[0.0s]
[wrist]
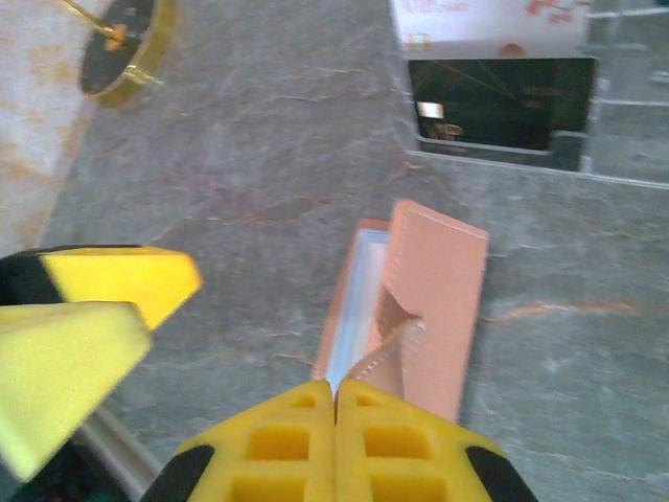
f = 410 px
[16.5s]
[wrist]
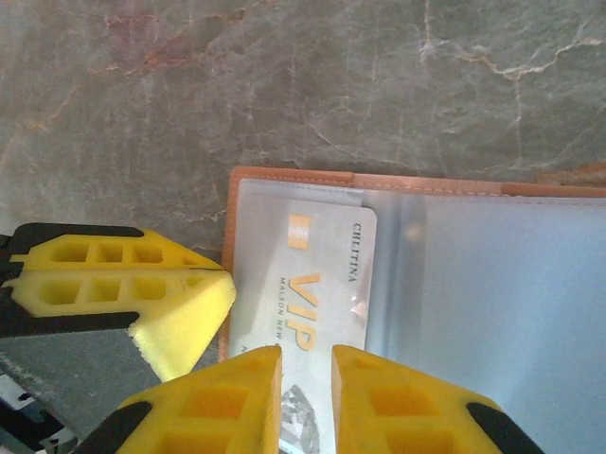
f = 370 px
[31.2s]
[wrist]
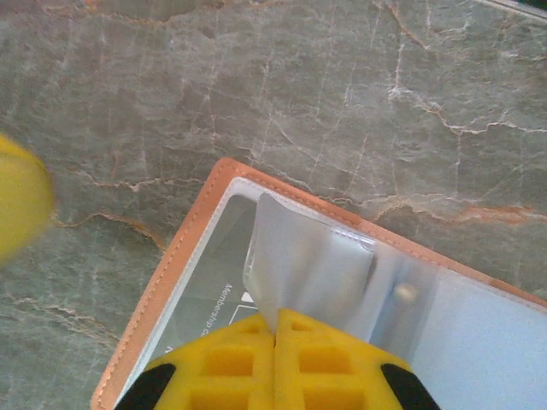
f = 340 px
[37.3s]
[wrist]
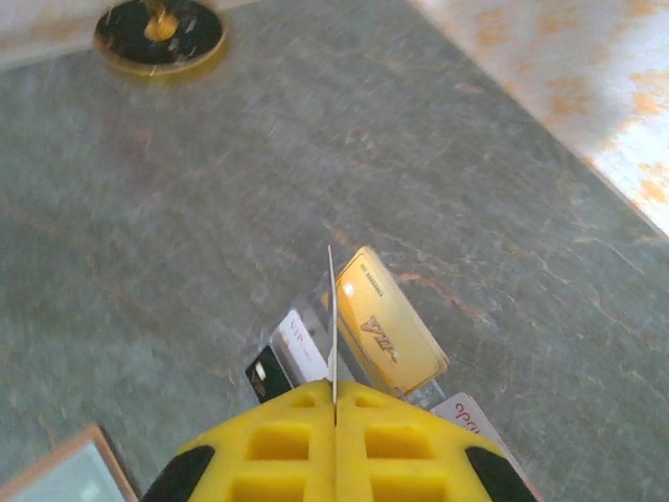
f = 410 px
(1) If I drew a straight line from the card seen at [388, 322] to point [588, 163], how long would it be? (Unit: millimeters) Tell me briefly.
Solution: About 380 mm, straight-line.
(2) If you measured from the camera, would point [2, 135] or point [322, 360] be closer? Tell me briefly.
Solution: It's point [322, 360].
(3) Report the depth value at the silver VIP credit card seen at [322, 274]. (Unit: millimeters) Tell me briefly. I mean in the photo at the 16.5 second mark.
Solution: 126 mm, roughly.
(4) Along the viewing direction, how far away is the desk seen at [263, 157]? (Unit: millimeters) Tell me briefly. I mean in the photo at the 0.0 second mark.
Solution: Depth: 314 mm.
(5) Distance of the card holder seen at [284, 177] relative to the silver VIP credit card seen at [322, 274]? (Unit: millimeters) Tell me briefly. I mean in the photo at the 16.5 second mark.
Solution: Roughly 40 mm.
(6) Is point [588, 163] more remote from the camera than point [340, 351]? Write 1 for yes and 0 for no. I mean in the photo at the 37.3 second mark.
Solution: 1
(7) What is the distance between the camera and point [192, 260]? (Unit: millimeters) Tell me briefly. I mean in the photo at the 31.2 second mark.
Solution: The camera is 126 mm from point [192, 260].
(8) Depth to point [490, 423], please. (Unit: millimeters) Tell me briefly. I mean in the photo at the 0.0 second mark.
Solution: The depth is 186 mm.
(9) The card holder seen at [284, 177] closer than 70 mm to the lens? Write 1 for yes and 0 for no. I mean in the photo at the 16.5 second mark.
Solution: 0
